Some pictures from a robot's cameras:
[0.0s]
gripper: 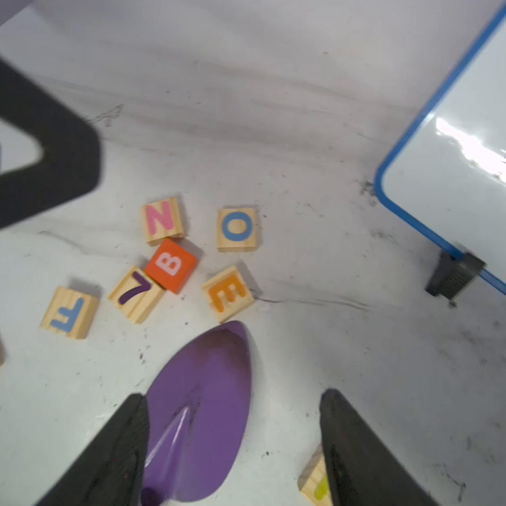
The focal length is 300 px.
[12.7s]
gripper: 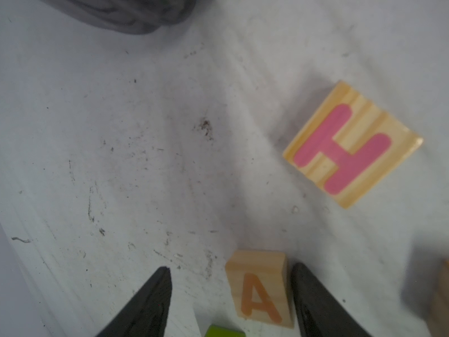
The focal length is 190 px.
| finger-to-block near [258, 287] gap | 1.4cm. |
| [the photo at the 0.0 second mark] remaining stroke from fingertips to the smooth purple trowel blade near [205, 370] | 7.8cm. |
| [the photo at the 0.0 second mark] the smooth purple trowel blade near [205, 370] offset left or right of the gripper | 1.8cm left. |
